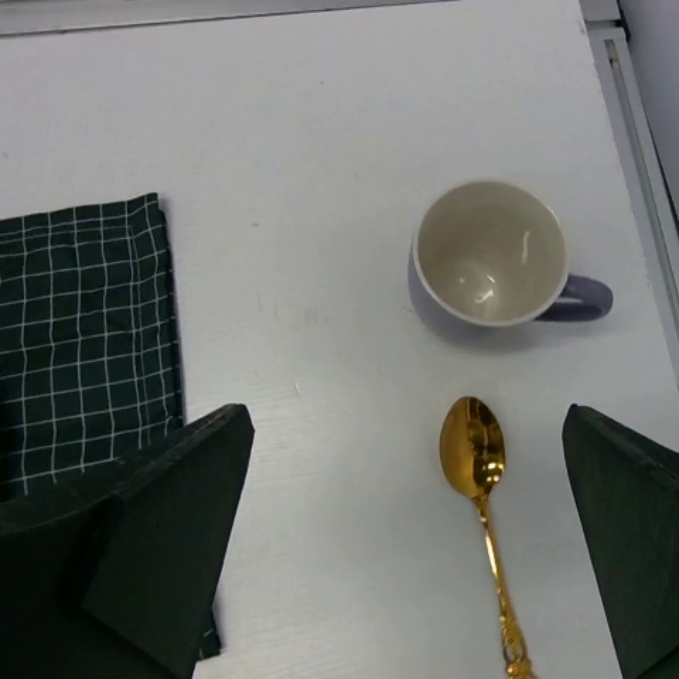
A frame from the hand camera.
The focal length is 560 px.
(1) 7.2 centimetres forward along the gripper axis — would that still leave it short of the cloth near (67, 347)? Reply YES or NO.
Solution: YES
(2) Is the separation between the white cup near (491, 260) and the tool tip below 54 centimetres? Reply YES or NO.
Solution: YES
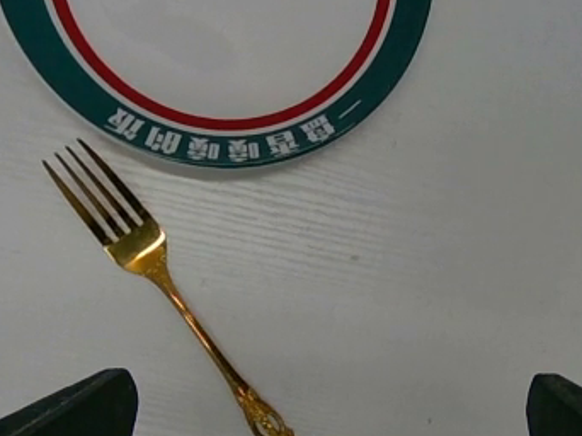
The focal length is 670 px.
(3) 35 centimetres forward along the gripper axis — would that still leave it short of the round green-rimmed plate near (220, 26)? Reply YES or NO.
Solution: NO
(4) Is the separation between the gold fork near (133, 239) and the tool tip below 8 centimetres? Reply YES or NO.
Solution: NO
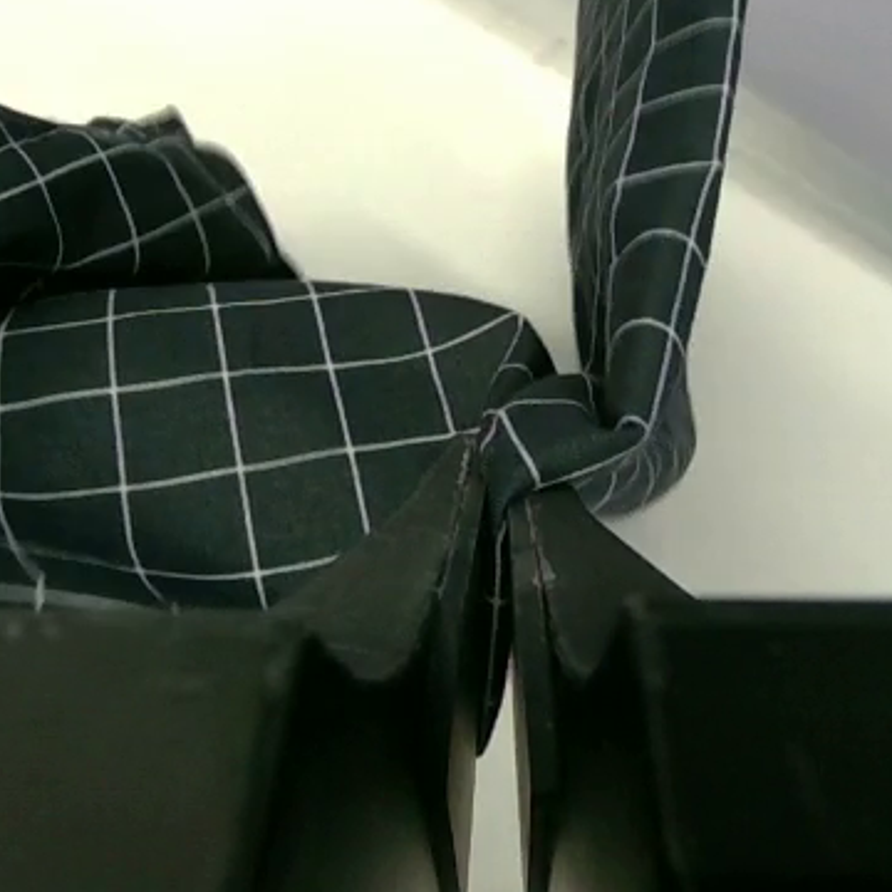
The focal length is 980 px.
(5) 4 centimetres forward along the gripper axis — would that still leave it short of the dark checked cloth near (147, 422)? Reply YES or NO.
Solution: YES
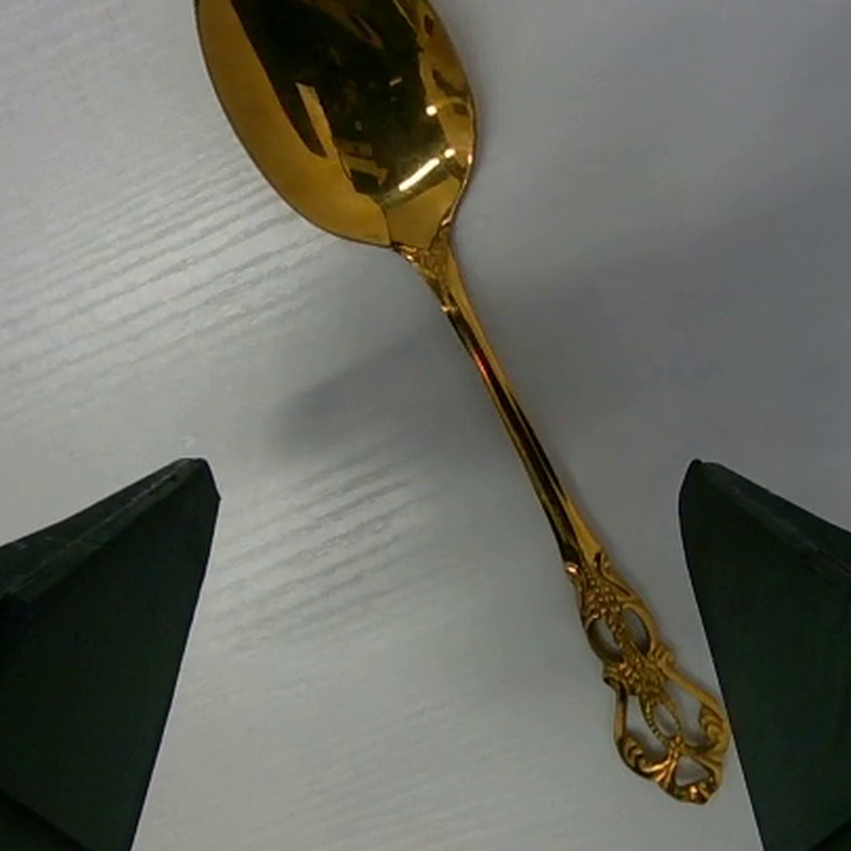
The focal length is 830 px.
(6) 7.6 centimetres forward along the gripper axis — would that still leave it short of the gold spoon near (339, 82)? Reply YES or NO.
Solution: NO
